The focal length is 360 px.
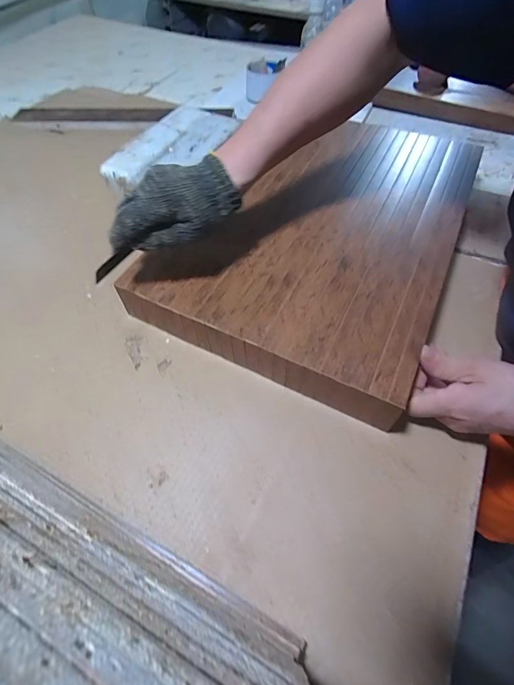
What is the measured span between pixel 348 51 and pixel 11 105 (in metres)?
0.82

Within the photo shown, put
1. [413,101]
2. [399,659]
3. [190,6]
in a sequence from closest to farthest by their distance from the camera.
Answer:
[399,659] < [413,101] < [190,6]

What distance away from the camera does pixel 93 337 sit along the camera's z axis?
0.44 meters

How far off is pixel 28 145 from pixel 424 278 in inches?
29.93

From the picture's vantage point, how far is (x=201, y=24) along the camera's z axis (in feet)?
4.37

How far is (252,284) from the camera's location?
1.307ft

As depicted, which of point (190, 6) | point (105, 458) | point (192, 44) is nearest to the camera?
point (105, 458)

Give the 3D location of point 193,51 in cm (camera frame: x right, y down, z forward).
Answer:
(-17.7, -81.0, 94.6)

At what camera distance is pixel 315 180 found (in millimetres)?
502

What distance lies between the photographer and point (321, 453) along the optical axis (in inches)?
14.28

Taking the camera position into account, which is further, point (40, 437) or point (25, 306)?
point (25, 306)

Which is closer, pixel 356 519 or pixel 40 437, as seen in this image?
pixel 356 519

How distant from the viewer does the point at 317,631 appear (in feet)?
0.95

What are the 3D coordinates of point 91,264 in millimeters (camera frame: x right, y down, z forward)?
(-236, -112, 499)

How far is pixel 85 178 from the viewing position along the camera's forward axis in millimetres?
616

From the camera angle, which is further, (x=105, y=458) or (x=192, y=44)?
(x=192, y=44)

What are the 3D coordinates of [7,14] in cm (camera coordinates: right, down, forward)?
(-71.1, -93.5, 94.4)

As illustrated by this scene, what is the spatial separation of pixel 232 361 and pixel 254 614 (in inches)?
8.87

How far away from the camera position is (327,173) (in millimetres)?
509

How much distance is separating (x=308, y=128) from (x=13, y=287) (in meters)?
0.43

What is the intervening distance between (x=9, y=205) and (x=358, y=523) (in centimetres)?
68.2

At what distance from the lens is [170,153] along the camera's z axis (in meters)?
0.47

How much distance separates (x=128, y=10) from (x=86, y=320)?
1.52 metres
